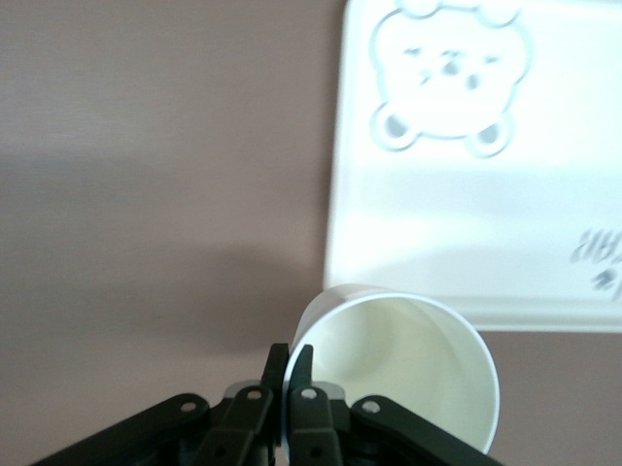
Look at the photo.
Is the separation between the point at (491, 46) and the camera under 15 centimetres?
no
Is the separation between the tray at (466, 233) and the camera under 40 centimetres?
yes
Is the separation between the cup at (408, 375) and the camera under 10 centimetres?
no
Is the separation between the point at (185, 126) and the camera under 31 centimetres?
yes
